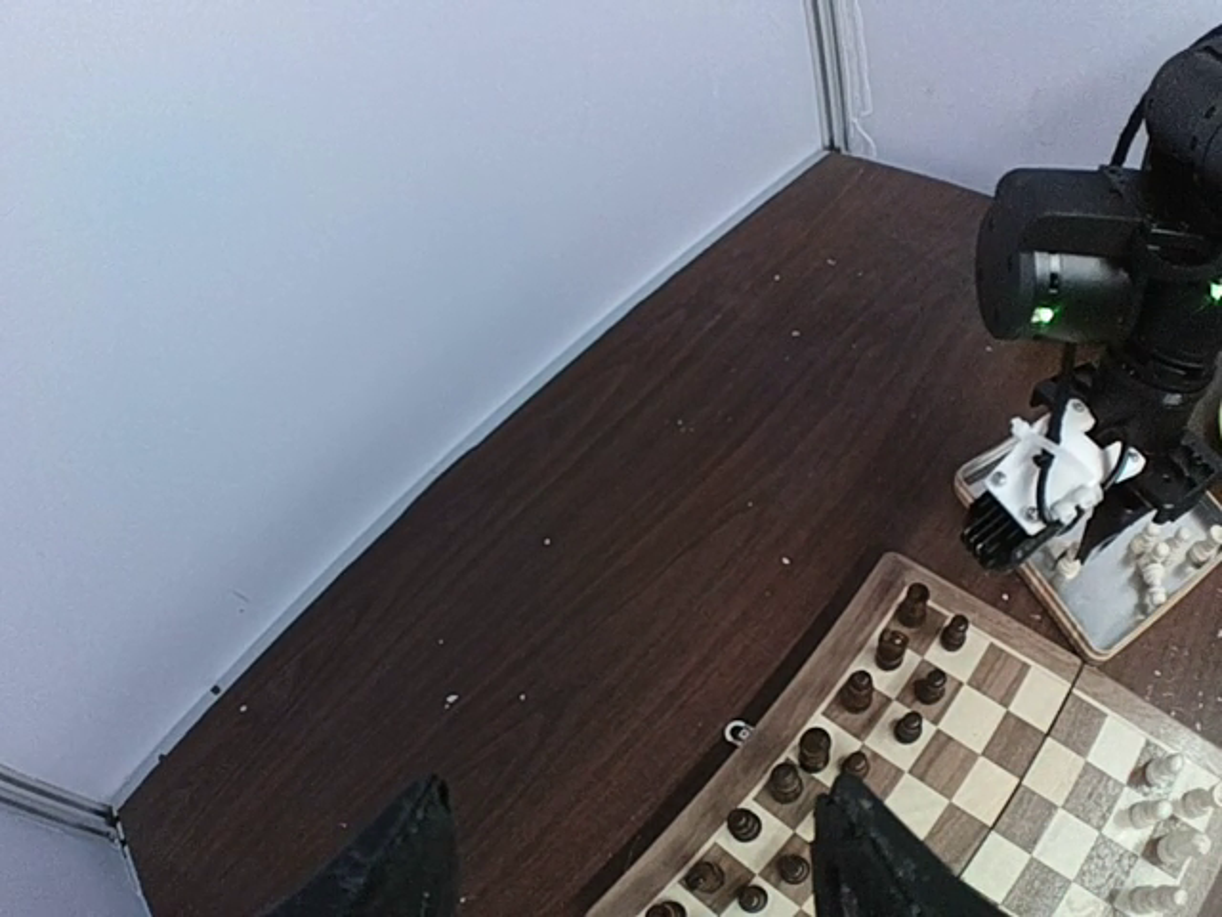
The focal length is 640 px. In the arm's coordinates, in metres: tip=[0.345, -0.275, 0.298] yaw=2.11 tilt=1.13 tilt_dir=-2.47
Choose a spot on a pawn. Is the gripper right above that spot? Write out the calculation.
Pawn: at (957, 629)
Where the gripper would land: (764, 883)
Gap right in the picture: about 0.123 m
Gap up in the picture: about 0.124 m
Picture right, in the arm's axes = (cos(yaw), sin(yaw)) = (cos(2.11), sin(2.11)) = (-0.513, 0.858)
Picture up, in the arm's axes = (-sin(yaw), cos(yaw)) = (-0.858, -0.513)
Move = gap right * picture right + gap up * picture up = 0.123 * (-0.513, 0.858) + 0.124 * (-0.858, -0.513) = (-0.169, 0.042) m
Target = tip + move = (0.345, -0.275) + (-0.169, 0.042) = (0.176, -0.233) m
Distance to move = sqrt((-0.169)^2 + 0.042^2) = 0.174 m
Lined up (within 0.02 m)? 0.174 >= 0.02, so no
